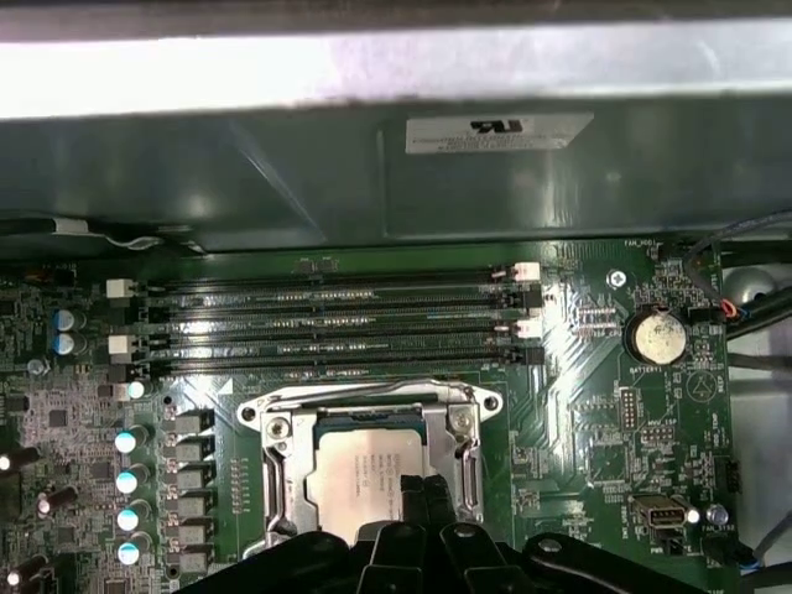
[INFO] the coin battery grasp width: 0.9 inches.
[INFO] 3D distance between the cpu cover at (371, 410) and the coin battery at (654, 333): 4.4 inches.
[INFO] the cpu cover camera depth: 7.3 inches.
